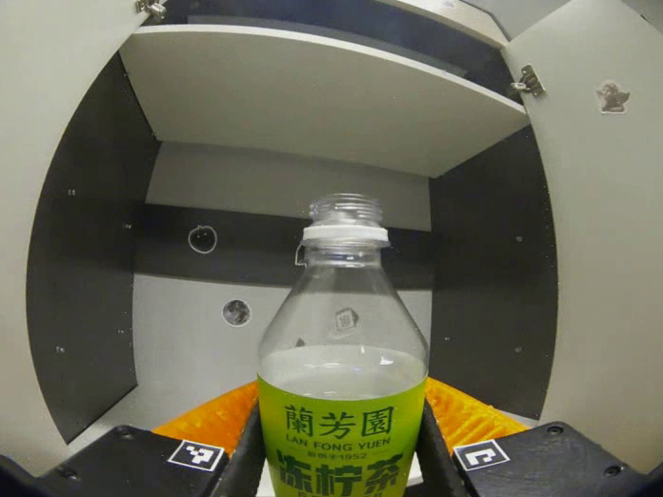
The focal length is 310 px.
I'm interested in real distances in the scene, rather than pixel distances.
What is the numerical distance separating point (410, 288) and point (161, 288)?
37.6 centimetres

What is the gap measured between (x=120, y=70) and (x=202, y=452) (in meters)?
0.342

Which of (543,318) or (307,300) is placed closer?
(307,300)

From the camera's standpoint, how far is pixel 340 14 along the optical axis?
0.969 feet

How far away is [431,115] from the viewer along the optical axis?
32.2 centimetres

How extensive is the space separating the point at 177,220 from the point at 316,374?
1.236 ft

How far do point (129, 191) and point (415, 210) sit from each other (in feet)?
1.417

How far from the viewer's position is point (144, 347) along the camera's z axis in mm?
358

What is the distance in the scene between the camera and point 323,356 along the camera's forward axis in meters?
0.090

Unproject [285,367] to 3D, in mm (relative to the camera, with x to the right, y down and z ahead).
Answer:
(-15, 43, 92)

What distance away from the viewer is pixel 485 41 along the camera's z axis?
306 millimetres

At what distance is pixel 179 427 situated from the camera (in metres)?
0.090

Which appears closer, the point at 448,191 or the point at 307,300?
the point at 307,300

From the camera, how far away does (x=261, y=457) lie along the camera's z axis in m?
0.093

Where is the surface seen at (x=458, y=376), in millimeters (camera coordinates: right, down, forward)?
(188, 221, 400)

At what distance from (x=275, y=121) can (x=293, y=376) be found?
349 mm

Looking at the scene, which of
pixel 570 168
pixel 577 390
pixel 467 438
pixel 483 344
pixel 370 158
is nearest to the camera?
pixel 467 438

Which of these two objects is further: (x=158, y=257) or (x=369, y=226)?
(x=158, y=257)

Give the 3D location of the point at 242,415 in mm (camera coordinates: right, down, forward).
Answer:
(-38, 79, 107)

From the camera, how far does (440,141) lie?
381 mm

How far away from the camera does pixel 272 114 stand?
33.6cm

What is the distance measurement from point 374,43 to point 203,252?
1.376 feet

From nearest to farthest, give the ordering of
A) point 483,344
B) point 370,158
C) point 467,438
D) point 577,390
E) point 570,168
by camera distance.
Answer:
point 467,438
point 577,390
point 570,168
point 483,344
point 370,158
